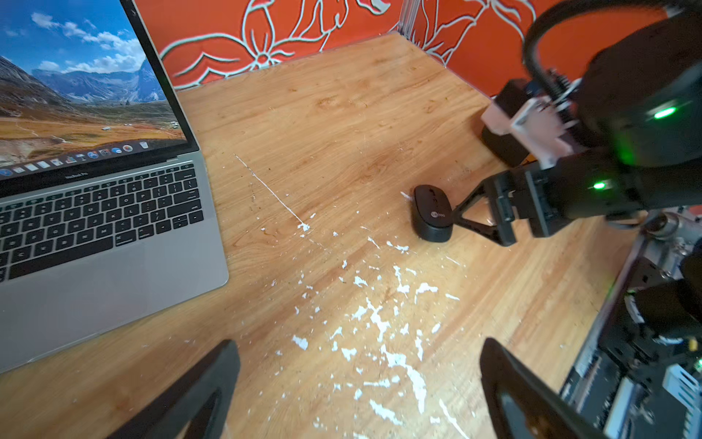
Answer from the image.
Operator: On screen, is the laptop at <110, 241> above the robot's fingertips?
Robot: Yes.
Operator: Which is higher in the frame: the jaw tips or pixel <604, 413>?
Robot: The jaw tips are higher in the frame.
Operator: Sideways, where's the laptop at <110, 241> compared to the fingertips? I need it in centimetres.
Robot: To line the gripper up with the laptop at <110, 241>, it needs to move 30.0 cm left.
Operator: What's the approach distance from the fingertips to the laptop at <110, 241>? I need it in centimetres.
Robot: Counting only the direction the gripper points, the laptop at <110, 241> is ahead of the jaw tips by 19.2 cm.
